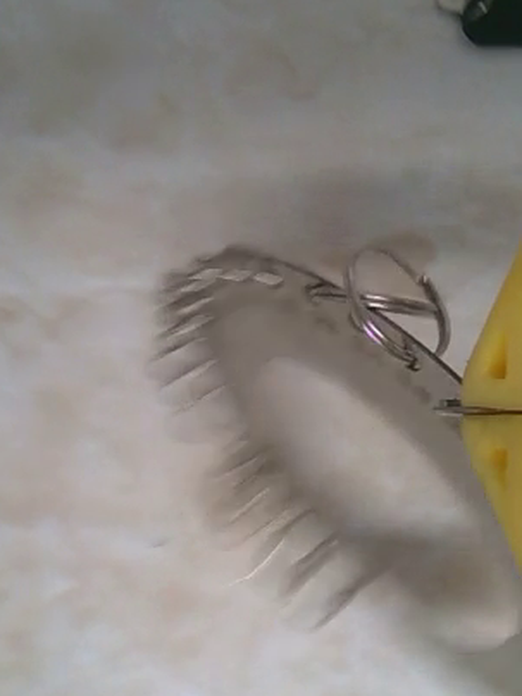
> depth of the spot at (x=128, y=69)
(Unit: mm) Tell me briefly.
288 mm from the camera.
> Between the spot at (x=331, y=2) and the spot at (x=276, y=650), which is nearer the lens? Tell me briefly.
The spot at (x=276, y=650) is closest.
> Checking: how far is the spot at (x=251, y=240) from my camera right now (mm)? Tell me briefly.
It's roughly 262 mm from the lens.
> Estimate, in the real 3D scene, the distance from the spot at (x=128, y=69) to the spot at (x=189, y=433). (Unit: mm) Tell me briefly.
Around 153 mm.
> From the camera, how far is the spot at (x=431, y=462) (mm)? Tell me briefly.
Estimated at 231 mm.
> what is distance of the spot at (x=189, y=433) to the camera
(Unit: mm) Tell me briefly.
Looks like 247 mm.
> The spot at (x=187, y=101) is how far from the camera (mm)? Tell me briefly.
I'd say 280 mm.
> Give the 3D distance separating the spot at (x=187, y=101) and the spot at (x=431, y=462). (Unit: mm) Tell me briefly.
Approximately 171 mm.
